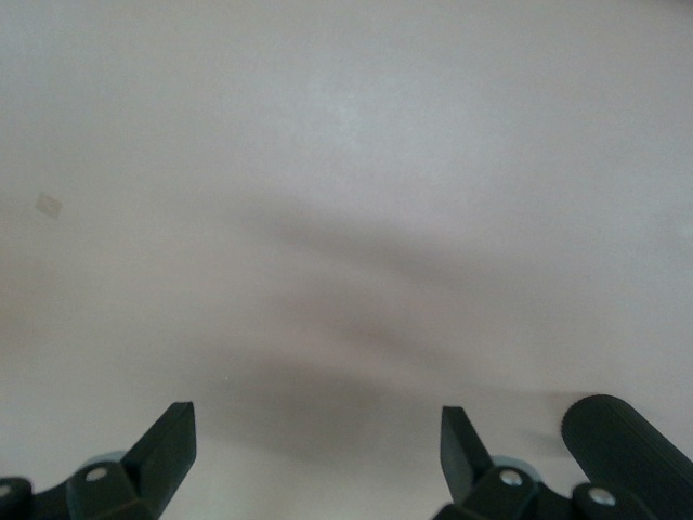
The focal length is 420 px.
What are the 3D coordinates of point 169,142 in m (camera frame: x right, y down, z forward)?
(-0.208, -0.138, 0.483)

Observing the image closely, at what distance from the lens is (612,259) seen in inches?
19.27

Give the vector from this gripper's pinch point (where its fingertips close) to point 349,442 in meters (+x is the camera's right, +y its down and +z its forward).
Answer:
(0.011, 0.178, 0.386)

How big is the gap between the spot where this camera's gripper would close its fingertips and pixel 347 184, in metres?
0.354

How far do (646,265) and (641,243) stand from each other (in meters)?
0.029

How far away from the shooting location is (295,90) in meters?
0.466

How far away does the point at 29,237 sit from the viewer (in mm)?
513

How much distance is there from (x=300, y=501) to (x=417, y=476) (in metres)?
0.164

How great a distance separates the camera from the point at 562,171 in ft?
1.547

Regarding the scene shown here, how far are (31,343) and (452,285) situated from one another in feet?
1.786

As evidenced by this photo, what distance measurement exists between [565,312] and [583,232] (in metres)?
0.098

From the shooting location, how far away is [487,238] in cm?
49.0

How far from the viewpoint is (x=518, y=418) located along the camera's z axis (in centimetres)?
53.5

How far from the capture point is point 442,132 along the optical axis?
469mm

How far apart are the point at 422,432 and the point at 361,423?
8.1 centimetres

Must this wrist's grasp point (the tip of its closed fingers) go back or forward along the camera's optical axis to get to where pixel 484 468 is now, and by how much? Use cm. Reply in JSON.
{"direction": "back", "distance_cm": 4.7}

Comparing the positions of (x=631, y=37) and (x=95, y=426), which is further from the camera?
(x=95, y=426)

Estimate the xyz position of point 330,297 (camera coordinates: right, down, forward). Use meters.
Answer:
(-0.023, 0.043, 0.512)

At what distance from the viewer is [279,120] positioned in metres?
0.474

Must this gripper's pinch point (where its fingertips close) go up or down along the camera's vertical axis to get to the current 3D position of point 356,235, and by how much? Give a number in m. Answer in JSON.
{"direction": "up", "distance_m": 0.091}

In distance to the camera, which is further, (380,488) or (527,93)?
(380,488)

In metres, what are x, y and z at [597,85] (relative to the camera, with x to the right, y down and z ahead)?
(0.270, -0.192, 0.452)

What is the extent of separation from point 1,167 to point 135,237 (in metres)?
0.178

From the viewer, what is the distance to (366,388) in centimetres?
53.4

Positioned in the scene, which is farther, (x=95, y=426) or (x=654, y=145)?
(x=95, y=426)
